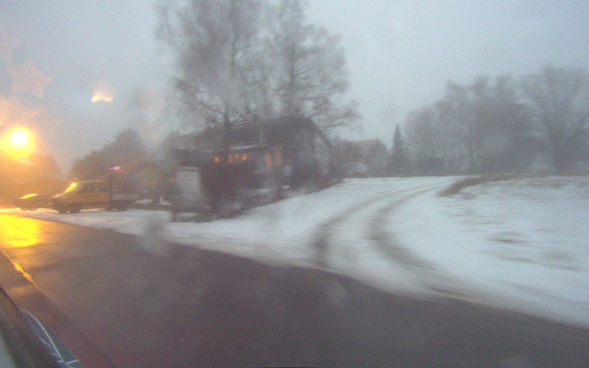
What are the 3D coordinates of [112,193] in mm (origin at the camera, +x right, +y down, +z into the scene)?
(-13502, 740, 23281)

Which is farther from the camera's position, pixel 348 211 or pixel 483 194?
pixel 483 194

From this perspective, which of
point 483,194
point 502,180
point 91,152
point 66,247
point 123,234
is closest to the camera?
point 66,247

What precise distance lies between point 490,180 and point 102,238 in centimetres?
2933

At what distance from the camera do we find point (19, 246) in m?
8.48

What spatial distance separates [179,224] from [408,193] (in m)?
15.3

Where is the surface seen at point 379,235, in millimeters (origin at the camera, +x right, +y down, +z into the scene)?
(2515, 1454, 8629)

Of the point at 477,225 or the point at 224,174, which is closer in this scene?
the point at 477,225

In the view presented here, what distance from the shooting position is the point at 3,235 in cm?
1129

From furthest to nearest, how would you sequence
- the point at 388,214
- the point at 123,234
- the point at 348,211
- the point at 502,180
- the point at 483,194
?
the point at 502,180 → the point at 483,194 → the point at 348,211 → the point at 388,214 → the point at 123,234

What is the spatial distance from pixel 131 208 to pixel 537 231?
89.8ft

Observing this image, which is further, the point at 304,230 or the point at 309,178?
the point at 309,178

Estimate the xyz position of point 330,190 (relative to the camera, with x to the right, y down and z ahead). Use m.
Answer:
(3.30, 0.62, 24.67)

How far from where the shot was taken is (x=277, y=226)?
10.8 m

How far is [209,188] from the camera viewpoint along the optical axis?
43.0ft

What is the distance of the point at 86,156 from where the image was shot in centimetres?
4301

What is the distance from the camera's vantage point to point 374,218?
1213 centimetres

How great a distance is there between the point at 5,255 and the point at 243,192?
8.24 meters

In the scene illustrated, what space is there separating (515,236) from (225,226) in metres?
8.48

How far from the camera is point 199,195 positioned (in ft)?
41.3

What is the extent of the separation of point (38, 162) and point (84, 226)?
44.8 feet

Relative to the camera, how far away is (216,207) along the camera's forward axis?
13.0 m

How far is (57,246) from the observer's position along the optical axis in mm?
8599
